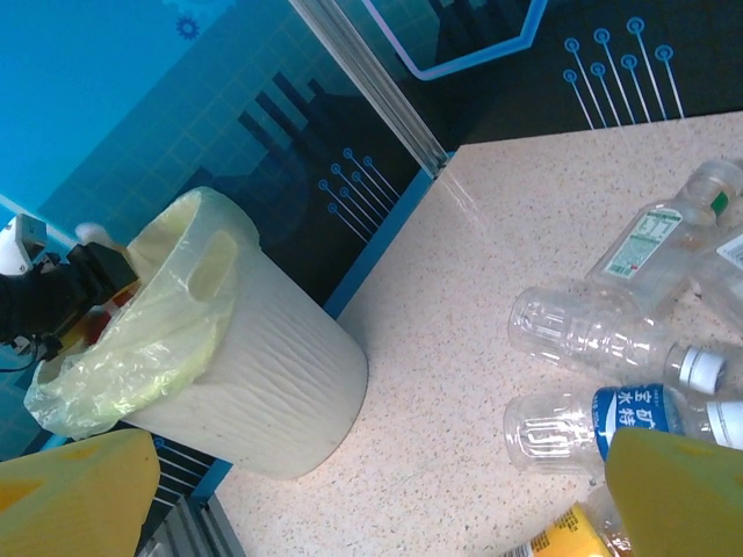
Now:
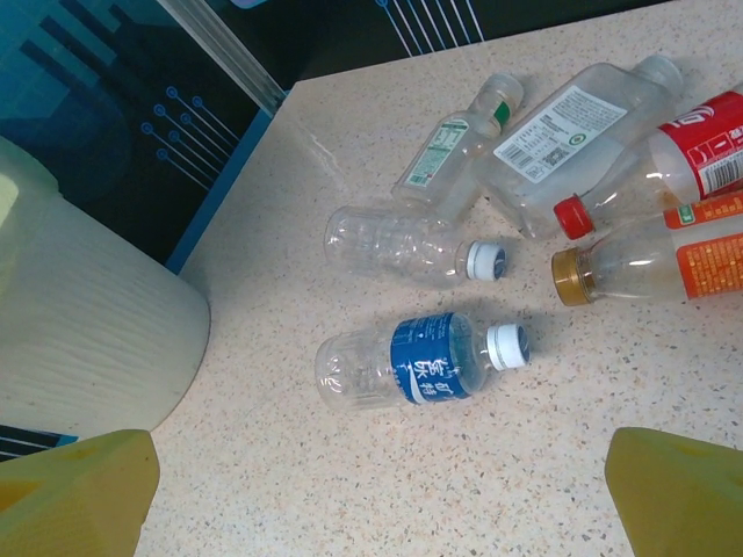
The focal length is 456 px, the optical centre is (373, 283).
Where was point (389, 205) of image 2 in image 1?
[569, 285]
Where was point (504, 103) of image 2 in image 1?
[722, 193]
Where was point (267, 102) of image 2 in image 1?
[429, 162]
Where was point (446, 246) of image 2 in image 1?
[654, 347]
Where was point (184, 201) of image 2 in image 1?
[345, 251]
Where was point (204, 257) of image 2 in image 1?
[363, 308]
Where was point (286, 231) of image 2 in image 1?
[450, 296]
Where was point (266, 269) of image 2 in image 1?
[428, 332]
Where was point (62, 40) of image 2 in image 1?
[269, 110]
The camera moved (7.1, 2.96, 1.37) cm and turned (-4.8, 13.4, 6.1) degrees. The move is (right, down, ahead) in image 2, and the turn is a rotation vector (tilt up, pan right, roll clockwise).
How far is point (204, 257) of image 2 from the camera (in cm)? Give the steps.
Same point in image 1: (363, 308)
Lens distortion: small
With the camera's turn undone = (363, 308) rotated by (4.8, -13.4, -6.1) degrees = (255, 277)
Parallax in x = 255 - 204 = 51 px
Pixels from centre = 255 - 373 = -118 px
Depth = (focal length · move right - pixels from centre · move ahead) / parallax = (456 · 7.1 - (-118) · 1.37) / 51 = (3237.6 - (-161.66)) / 51 = 3399.26 / 51 = 66.7 cm
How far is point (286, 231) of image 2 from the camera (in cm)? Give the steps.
Same point in image 1: (450, 296)
Lens distortion: small
With the camera's turn undone = (450, 296) rotated by (4.8, -13.4, -6.1) degrees = (342, 255)
Parallax in x = 342 - 286 = 56 px
Pixels from centre = 342 - 373 = -31 px
Depth = (focal length · move right - pixels from centre · move ahead) / parallax = (456 · 7.1 - (-31) · 1.37) / 56 = (3237.6 - (-42.47)) / 56 = 3280.07 / 56 = 58.6 cm
